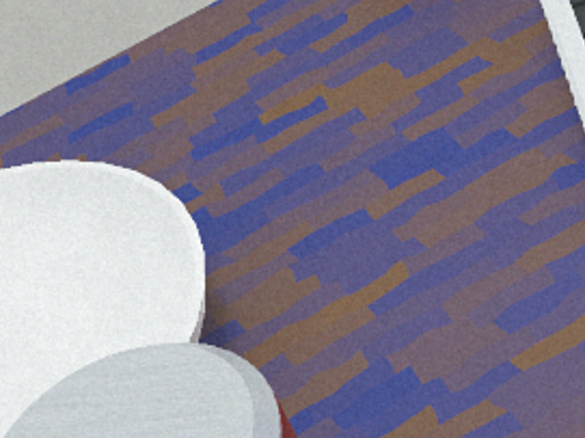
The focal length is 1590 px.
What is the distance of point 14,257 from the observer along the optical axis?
55.6 centimetres

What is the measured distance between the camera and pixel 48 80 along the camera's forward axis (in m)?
2.24

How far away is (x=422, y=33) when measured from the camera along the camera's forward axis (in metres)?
0.61

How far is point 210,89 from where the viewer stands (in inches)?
24.67

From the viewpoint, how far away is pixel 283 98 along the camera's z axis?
1.987ft

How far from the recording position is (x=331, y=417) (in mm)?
477
